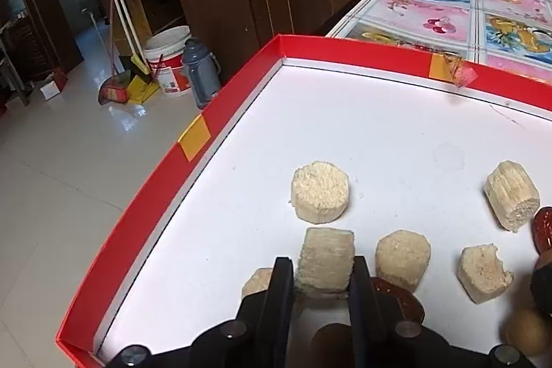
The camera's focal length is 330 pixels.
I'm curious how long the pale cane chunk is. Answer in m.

0.026

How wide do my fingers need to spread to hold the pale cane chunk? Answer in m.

0.018

